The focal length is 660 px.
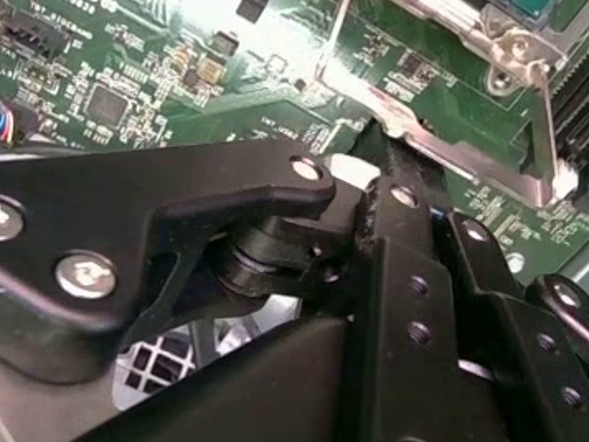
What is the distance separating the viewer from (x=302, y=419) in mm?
71

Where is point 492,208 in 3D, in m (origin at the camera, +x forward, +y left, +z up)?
(0.217, -0.067, 0.004)

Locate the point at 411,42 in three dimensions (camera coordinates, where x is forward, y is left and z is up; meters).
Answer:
(0.189, -0.035, 0.053)

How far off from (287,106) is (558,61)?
0.271 feet

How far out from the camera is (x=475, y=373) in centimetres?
9.2

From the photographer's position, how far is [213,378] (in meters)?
0.072

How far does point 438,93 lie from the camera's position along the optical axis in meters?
0.197

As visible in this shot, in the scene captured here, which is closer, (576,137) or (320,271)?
(320,271)

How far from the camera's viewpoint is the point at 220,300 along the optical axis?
10.7cm

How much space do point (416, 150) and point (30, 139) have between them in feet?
0.445

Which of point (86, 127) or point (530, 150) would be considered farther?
point (86, 127)

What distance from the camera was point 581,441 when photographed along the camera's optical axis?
7.6 cm

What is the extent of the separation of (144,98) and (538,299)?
0.142 meters

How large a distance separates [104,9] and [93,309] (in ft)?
0.492

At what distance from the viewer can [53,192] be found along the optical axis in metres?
0.080

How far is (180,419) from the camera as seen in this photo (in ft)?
0.213

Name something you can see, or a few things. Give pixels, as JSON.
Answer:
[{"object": "cpu cover", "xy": [502, 170]}]

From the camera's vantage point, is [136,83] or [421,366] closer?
[421,366]
